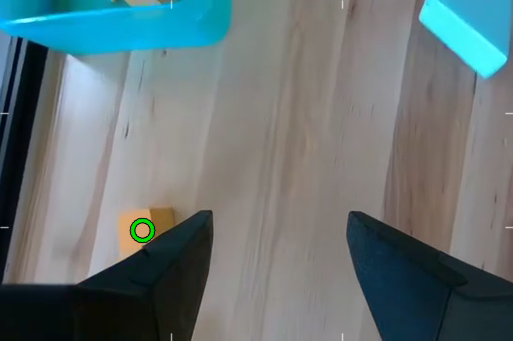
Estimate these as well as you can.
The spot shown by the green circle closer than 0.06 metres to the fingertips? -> no
